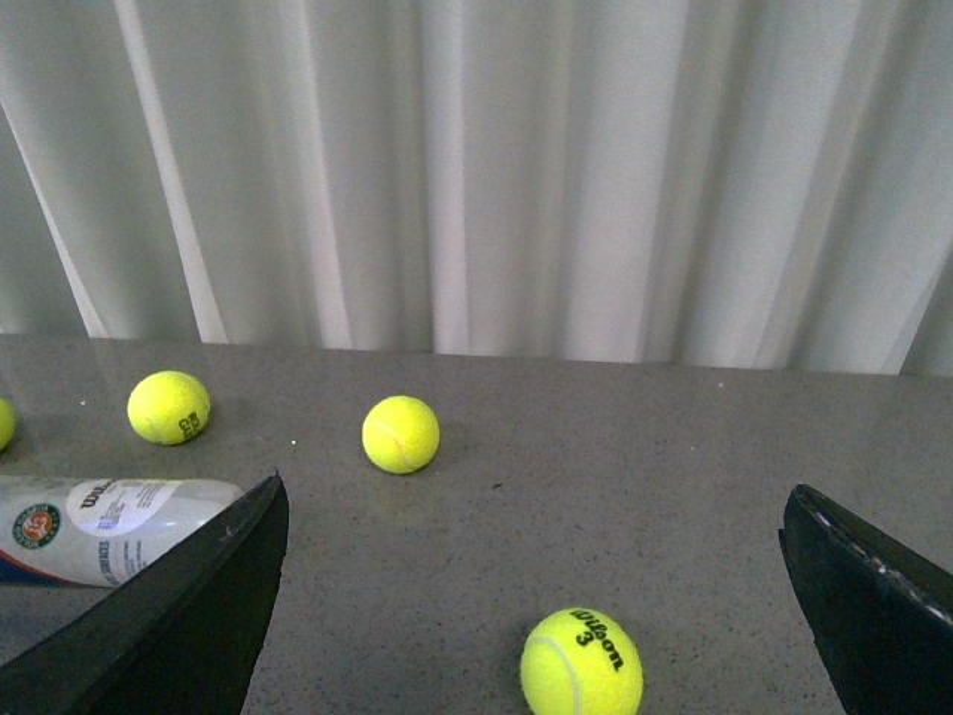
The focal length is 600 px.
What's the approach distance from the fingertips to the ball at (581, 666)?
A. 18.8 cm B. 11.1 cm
B
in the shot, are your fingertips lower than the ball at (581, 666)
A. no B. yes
A
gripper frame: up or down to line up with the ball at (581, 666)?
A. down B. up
A
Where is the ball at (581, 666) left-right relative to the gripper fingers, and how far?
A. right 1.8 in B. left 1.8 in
A
